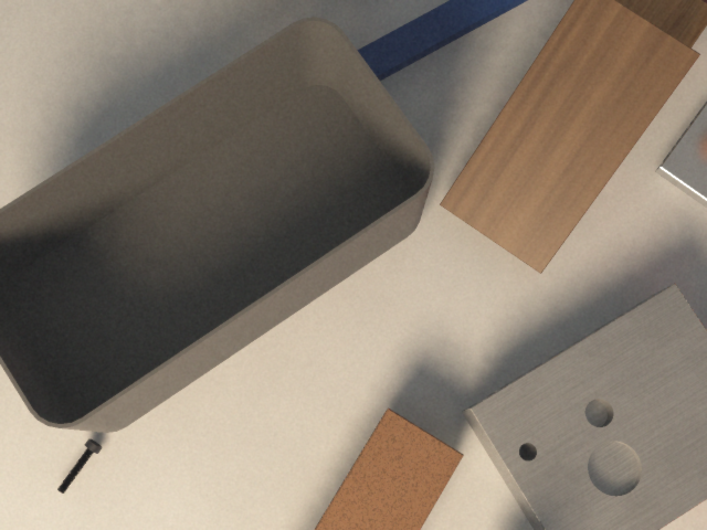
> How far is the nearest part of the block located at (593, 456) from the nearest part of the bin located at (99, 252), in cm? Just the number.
10
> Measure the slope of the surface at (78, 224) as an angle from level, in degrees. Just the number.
90
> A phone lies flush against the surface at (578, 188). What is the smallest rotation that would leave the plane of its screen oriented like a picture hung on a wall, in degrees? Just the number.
60
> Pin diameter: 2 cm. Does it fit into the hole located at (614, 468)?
yes
